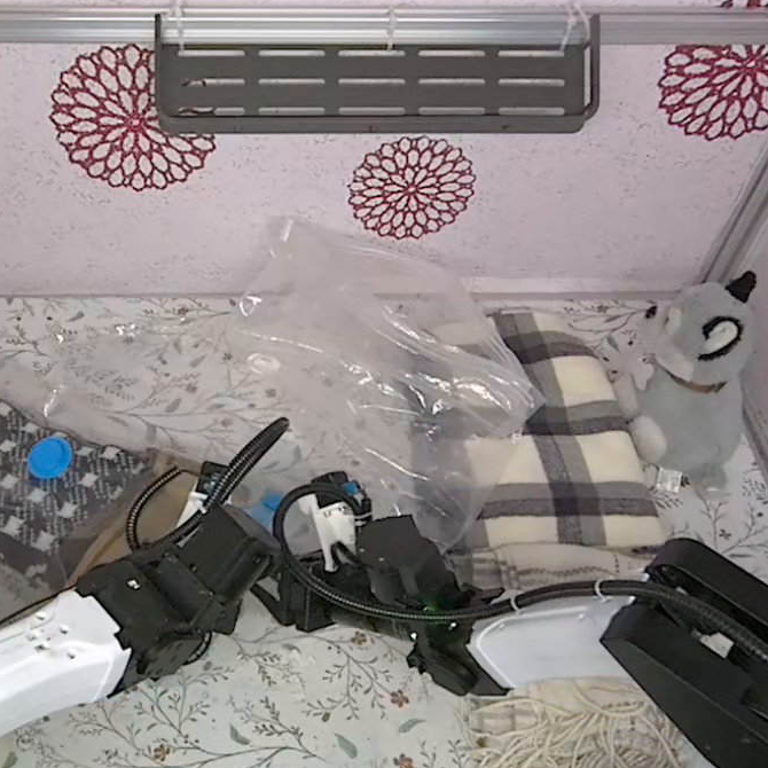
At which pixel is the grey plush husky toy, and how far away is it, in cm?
(672, 409), 98.7 cm
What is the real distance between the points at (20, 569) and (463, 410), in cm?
52.4
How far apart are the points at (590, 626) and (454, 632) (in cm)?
16.2
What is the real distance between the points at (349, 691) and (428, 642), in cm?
20.4
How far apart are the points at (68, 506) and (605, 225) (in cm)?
81.5
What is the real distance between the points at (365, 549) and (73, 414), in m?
0.515
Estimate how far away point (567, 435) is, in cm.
104.2
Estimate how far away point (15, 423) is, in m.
1.028
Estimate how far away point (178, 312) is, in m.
1.225
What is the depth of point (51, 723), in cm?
85.9
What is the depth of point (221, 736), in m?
0.853
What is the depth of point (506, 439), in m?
1.025
